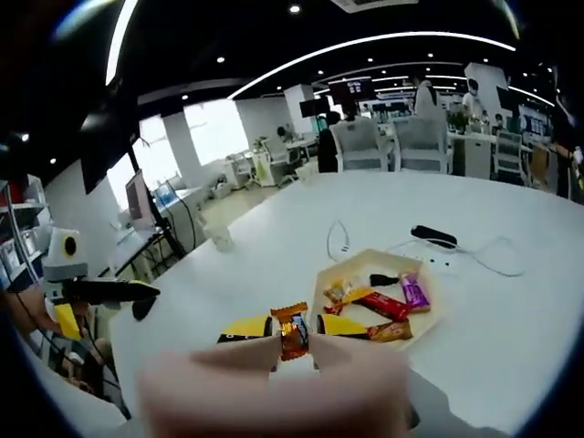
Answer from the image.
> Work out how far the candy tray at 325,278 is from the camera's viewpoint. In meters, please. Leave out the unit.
0.329
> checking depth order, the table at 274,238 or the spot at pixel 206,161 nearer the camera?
table at 274,238
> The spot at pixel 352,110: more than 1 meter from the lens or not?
Yes
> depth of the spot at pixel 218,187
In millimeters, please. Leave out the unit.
4307
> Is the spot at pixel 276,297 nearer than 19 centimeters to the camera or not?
No
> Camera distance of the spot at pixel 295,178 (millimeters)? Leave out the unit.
3831
